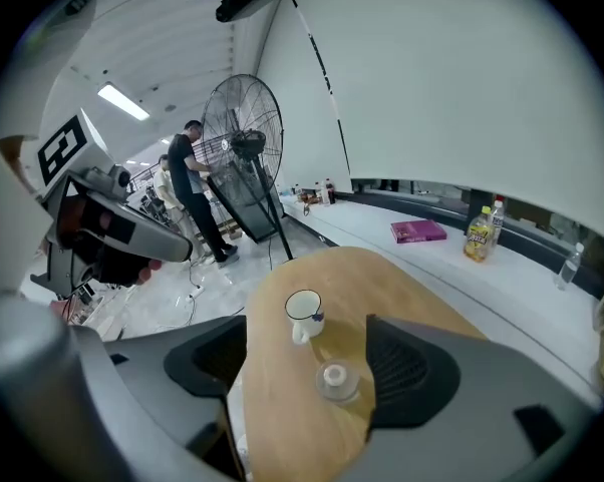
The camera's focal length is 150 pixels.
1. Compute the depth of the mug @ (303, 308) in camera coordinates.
317 mm
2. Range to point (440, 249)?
514 mm
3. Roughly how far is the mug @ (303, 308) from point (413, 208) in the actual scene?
916 mm
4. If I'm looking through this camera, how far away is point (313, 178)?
1611 mm
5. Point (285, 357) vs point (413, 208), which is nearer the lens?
point (285, 357)
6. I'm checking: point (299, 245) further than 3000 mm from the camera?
no
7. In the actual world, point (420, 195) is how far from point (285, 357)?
1164 mm
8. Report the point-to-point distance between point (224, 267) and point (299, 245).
968 mm
